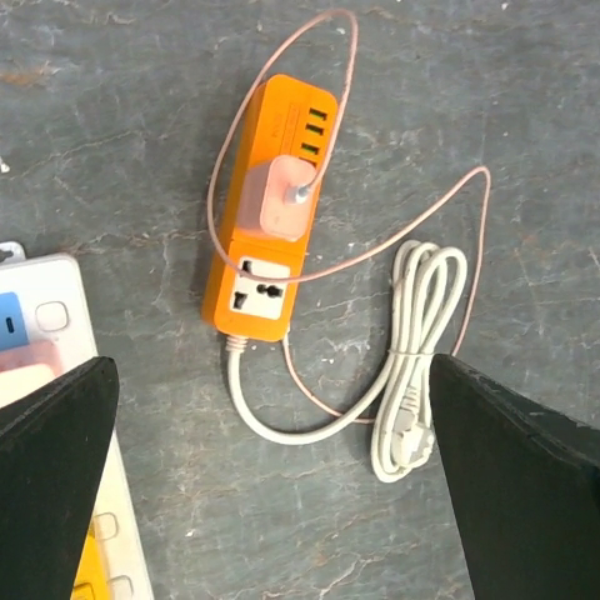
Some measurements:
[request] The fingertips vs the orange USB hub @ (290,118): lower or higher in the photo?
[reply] Lower.
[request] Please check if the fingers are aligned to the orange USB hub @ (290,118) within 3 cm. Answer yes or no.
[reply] No.
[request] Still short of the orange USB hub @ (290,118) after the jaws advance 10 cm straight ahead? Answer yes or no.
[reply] Yes.
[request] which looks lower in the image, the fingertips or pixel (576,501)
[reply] Pixel (576,501).
